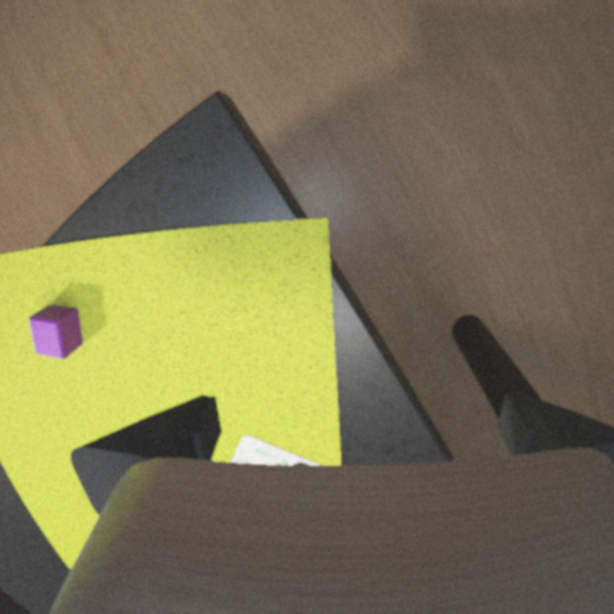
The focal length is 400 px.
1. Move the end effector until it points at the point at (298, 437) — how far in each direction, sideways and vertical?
You'd go 3.2 centimeters to the left and 8.0 centimeters down.
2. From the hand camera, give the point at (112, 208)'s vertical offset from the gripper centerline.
You need 6.2 centimeters up.
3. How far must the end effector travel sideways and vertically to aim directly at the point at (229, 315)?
It needs 6.7 centimeters to the left and 0.1 centimeters up.
